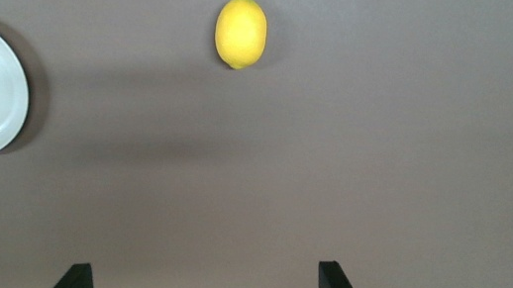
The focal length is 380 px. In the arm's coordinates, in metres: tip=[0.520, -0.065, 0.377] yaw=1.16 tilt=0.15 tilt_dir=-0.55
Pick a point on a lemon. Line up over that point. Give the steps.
Lemon: pixel (242, 22)
Going straight down, the gripper lands at: (227, 99)
Offset right in the picture ~ 0.020 m
Offset up in the picture ~ 0.104 m
Picture right, in the arm's axes = (cos(yaw), sin(yaw)) = (cos(1.16), sin(1.16)) = (0.399, 0.917)
Picture up, in the arm's axes = (-sin(yaw), cos(yaw)) = (-0.917, 0.399)
Move = offset right * picture right + offset up * picture up = 0.020 * (0.399, 0.917) + 0.104 * (-0.917, 0.399) = (-0.087, 0.060) m
Goal = tip + move = (0.520, -0.065) + (-0.087, 0.060) = (0.433, -0.005) m
Length of the move = sqrt((-0.087)**2 + 0.060**2) = 0.106 m
Lined up already (within 0.02 m)? 0.106 >= 0.02, so no
